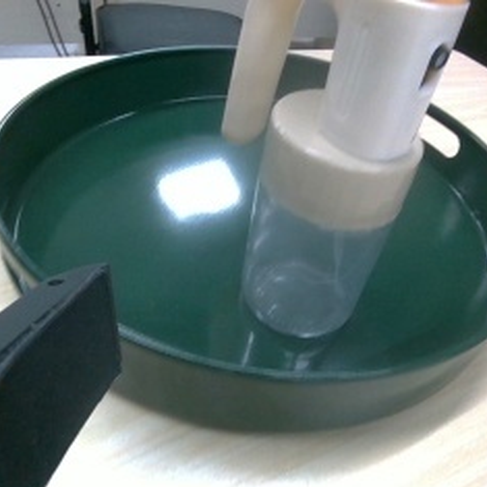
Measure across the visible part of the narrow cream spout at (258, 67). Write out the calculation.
Actual size ≈ 2.0 cm
Edges: (235, 61), (278, 74)
Apparent size = √((278 - 235)² + (74 - 61)²) = 45 px
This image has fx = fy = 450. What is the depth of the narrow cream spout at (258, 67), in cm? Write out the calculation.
Distance = focal length · actual size / apparent size = 450 · 2.0 / 45 = 20.0 cm
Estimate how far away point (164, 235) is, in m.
0.267
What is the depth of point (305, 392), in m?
0.165
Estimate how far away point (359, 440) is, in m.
0.197
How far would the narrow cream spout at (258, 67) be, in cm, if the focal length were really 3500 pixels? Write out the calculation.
Distance = focal length · actual size / apparent size = 3500 · 2.0 / 45 = 155.6 cm
